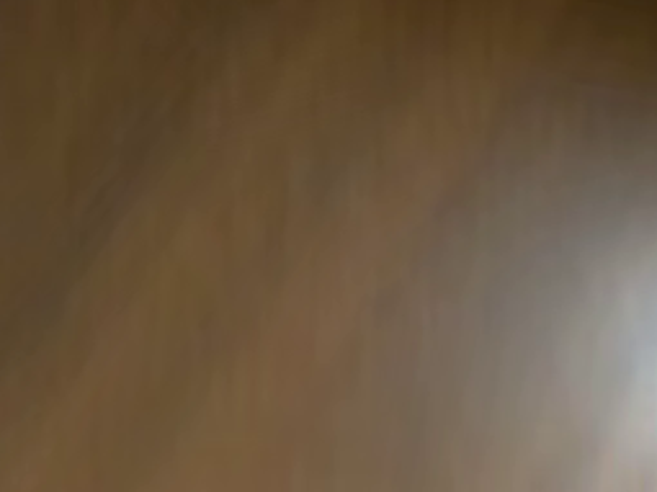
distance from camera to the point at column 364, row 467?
Depth: 33 cm.
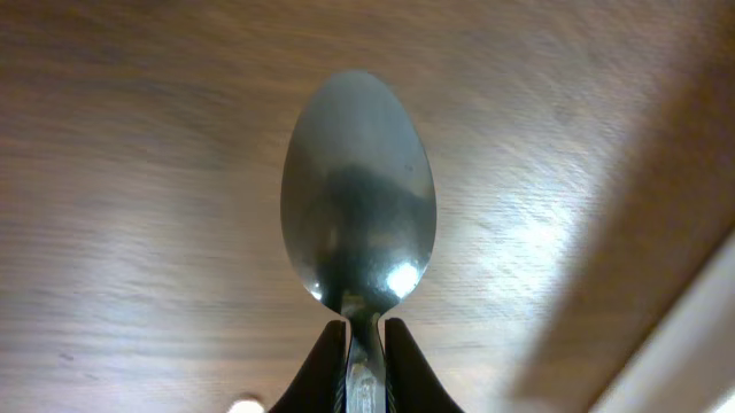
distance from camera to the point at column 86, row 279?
Depth: 13 cm.
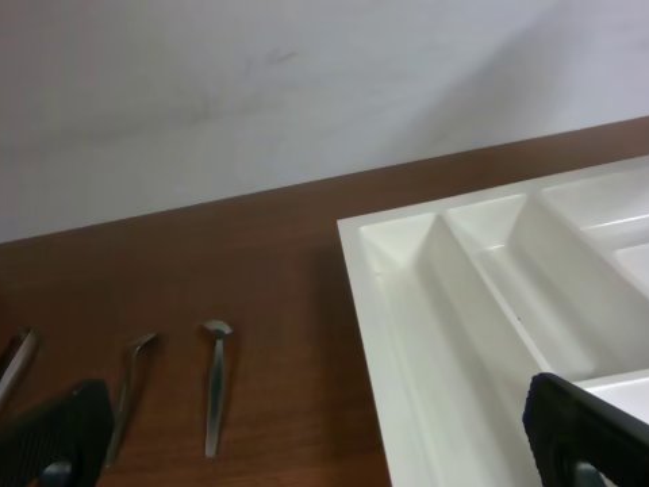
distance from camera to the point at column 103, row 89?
Depth: 55 cm.
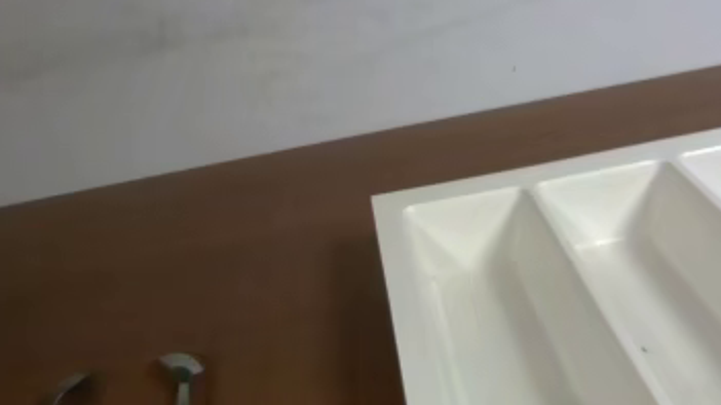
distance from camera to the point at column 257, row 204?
Depth: 55 cm.
